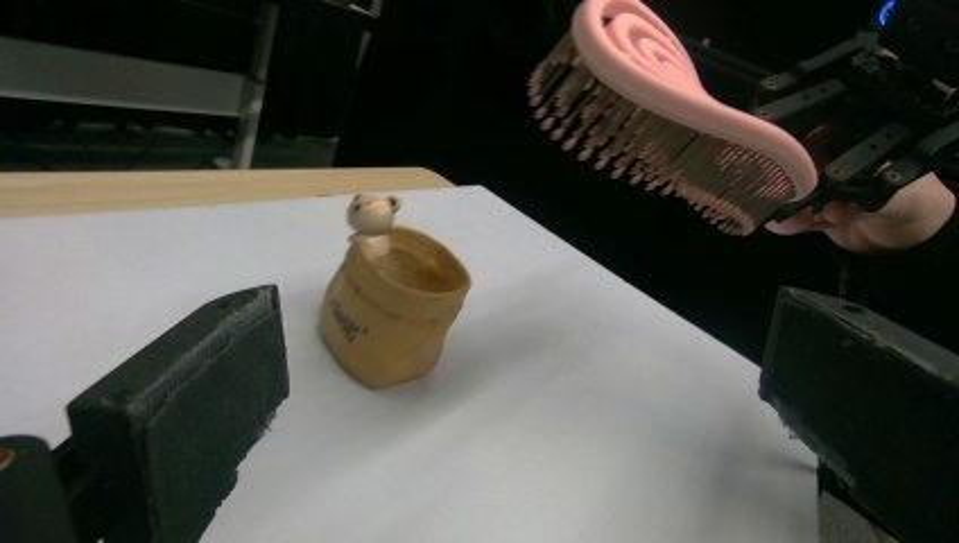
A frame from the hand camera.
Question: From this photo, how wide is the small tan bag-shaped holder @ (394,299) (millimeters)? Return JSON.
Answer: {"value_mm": 76}

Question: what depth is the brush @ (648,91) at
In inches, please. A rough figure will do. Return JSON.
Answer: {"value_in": 5}

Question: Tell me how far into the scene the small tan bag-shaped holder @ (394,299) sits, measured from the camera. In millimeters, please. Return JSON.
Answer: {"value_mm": 271}

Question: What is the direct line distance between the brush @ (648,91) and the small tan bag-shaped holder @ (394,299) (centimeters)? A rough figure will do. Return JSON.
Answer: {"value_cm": 19}

